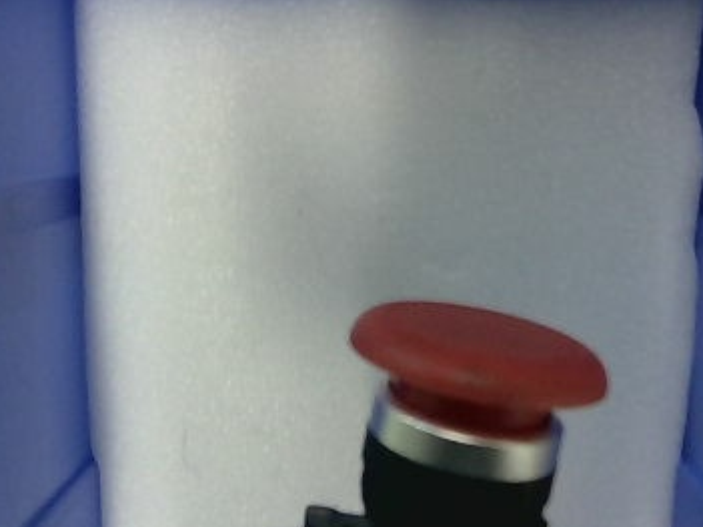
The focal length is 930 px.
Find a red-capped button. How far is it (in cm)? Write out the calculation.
Position in the image: (481, 371)
Opposite edges: (352, 339), (596, 400)
Span in pixels = sqrt((596 - 352)^2 + (400 - 339)^2) = 252 px
Physical span: about 4.2 cm
Depth = focal length * physical span / span in pixels = 930 * 4.2 / 252 = 15.5 cm
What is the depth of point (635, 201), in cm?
25.8
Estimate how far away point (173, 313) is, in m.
0.264
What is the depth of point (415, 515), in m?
0.143
